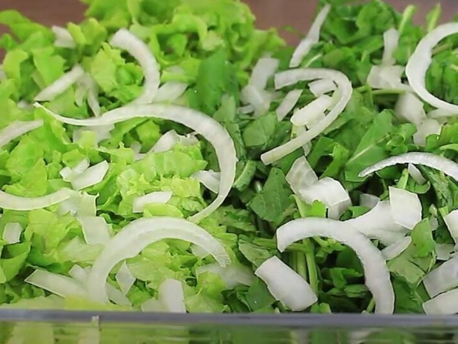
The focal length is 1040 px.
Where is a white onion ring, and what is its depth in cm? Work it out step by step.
Position in the image: (144, 239)
Endpoints: (92, 266), (204, 230)
Apparent span = sqrt((204 - 92)**2 + (266 - 230)**2) = 118 px
Physical span ~ 3.7 cm
Distance = focal length * physical span / apparent span = 1040 * 3.7 / 118 = 32.6 cm
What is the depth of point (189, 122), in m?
0.364
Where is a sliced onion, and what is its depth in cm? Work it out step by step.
Position in the image: (188, 121)
Endpoints: (46, 110), (235, 166)
Apparent span = sqrt((235 - 46)**2 + (166 - 110)**2) = 197 px
Physical span ~ 6.9 cm
Distance = focal length * physical span / apparent span = 1040 * 6.9 / 197 = 36.4 cm
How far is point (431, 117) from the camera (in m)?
0.374
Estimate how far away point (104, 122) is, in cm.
36.5
